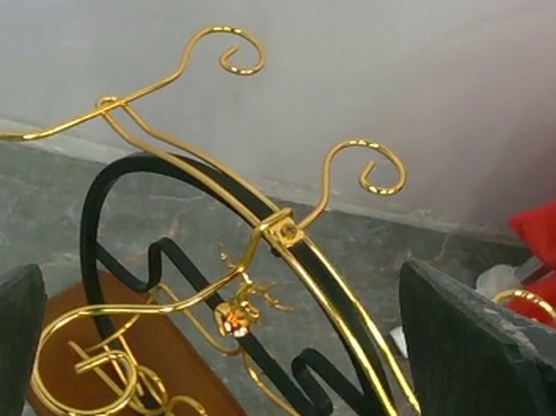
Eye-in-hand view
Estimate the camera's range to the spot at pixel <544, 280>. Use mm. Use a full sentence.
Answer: From the lens, the spot at pixel <544, 280> is about 578 mm away.
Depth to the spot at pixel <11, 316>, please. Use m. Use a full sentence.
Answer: The spot at pixel <11, 316> has a depth from the camera of 0.121 m.
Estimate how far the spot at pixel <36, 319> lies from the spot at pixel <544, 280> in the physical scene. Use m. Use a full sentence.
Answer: The vector from the spot at pixel <544, 280> to the spot at pixel <36, 319> has a length of 0.532 m.
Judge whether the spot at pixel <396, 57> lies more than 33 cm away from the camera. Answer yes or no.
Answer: Yes
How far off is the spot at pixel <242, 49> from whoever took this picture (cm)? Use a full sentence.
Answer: The camera sees the spot at pixel <242, 49> at a depth of 53.6 cm.
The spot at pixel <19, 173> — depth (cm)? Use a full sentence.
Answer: Looking through the camera, the spot at pixel <19, 173> is about 58.6 cm away.
